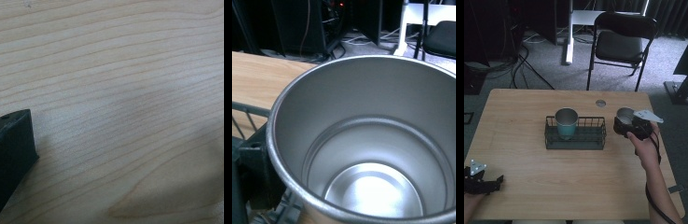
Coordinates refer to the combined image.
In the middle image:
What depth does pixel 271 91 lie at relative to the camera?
1.293 ft

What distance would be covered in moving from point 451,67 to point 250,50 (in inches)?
61.03

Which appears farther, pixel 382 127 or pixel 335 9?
pixel 335 9

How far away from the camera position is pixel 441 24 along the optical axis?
1040 mm

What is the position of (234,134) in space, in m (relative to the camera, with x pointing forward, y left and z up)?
(0.310, 0.163, -0.034)

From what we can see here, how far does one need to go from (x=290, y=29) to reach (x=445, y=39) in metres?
1.091

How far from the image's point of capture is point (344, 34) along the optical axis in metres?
1.980

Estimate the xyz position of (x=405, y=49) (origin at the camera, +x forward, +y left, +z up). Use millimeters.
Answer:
(1798, -561, 568)

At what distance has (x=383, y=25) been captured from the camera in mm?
2014

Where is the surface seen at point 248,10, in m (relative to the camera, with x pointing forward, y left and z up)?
(1.432, 0.660, 0.701)

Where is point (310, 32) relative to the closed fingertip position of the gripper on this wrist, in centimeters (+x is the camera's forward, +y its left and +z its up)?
(147.0, 26.9, 62.4)

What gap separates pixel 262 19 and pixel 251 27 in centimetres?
10.7

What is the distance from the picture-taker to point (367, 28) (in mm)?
1751

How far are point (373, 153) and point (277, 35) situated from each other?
5.141ft

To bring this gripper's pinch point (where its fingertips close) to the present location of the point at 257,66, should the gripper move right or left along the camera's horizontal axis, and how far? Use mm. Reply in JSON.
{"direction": "left", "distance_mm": 211}

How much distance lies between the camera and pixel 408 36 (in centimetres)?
194.1

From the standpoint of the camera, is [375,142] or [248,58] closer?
[375,142]

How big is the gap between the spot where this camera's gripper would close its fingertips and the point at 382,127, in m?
0.009

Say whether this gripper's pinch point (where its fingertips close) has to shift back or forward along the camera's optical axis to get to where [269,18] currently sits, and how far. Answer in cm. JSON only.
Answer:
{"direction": "forward", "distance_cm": 130.5}

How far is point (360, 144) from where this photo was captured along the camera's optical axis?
12.0cm

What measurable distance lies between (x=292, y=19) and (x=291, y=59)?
1.051ft

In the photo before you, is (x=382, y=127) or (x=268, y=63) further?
(x=268, y=63)

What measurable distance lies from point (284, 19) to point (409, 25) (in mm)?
1156

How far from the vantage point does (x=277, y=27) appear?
1.440 m

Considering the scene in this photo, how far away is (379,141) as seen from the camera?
0.119 meters

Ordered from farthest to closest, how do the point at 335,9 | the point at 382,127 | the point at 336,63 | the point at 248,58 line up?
the point at 335,9, the point at 248,58, the point at 382,127, the point at 336,63

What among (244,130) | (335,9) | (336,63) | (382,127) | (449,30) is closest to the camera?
(336,63)
